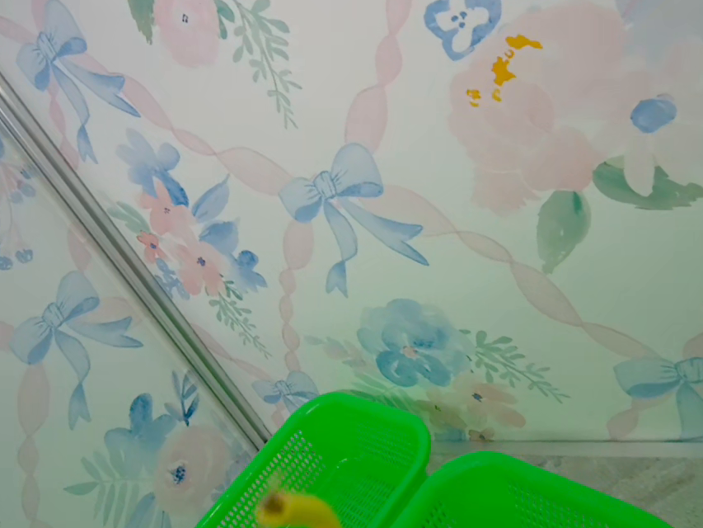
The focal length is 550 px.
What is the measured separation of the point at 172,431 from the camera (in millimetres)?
888

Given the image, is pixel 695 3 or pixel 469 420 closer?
pixel 695 3

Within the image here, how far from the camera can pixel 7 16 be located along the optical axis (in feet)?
2.313

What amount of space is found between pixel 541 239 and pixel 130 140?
0.529 meters

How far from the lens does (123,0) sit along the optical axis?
0.613 meters

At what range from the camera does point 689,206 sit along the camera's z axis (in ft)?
1.535

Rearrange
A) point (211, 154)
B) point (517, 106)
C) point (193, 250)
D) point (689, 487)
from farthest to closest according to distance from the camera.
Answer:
1. point (193, 250)
2. point (211, 154)
3. point (689, 487)
4. point (517, 106)

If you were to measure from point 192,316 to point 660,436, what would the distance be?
26.54 inches

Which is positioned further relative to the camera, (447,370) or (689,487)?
(447,370)

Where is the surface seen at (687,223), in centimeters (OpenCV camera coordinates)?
(28.7, -3.2, 47.5)

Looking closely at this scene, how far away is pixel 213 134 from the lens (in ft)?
2.169

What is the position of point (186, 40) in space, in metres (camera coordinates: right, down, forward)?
(-0.179, -0.225, 0.605)

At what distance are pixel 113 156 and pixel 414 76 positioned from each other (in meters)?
0.462

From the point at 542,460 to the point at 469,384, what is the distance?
11.8cm

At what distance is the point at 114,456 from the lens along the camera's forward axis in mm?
807

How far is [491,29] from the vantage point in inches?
18.20

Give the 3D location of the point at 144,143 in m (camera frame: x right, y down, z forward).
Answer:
(-0.270, -0.145, 0.723)

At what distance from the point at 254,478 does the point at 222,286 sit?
10.17 inches

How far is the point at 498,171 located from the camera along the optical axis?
52.7 cm

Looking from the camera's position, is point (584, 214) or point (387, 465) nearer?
point (584, 214)

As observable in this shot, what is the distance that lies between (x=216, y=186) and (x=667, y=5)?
1.671ft

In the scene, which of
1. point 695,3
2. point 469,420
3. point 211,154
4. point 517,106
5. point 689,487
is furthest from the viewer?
point 469,420

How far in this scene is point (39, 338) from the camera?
2.486 ft
